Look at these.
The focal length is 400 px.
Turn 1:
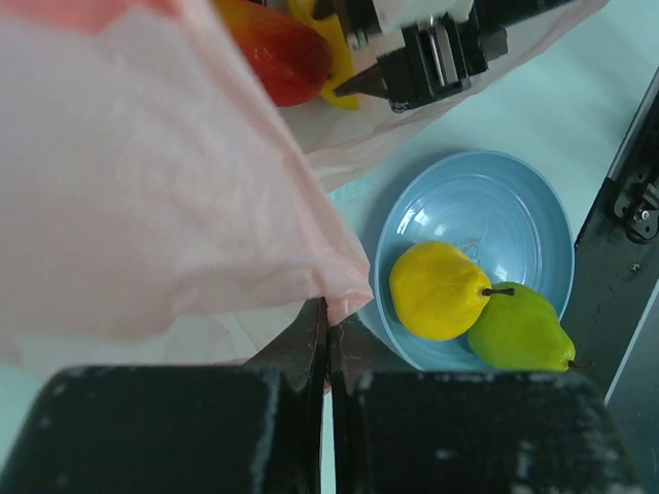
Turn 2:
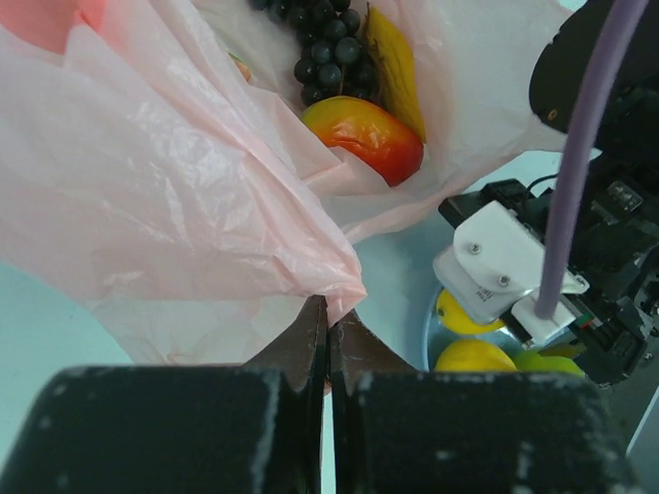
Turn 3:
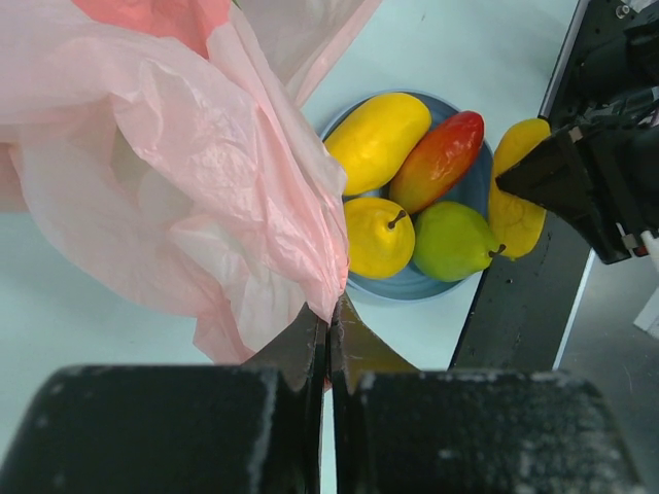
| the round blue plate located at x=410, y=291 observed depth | 38.8 centimetres. |
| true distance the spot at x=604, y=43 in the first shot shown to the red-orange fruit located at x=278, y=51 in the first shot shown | 34.4 centimetres. |
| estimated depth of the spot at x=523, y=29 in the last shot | 43.6 centimetres. |
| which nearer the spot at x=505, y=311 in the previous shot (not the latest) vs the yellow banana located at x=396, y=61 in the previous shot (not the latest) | The spot at x=505, y=311 in the previous shot (not the latest). |
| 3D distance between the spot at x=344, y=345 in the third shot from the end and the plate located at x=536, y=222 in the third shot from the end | 33.5 centimetres. |
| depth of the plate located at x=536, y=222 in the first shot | 36.8 centimetres. |
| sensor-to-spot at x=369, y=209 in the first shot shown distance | 33.1 centimetres. |
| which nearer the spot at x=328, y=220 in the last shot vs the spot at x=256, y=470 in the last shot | The spot at x=256, y=470 in the last shot. |
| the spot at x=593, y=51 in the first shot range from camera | 39.0 centimetres. |
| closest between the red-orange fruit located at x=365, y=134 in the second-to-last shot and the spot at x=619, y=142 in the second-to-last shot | The spot at x=619, y=142 in the second-to-last shot. |
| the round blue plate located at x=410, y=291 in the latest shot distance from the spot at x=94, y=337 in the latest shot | 27.8 centimetres. |
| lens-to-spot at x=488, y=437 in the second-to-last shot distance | 3.1 centimetres. |
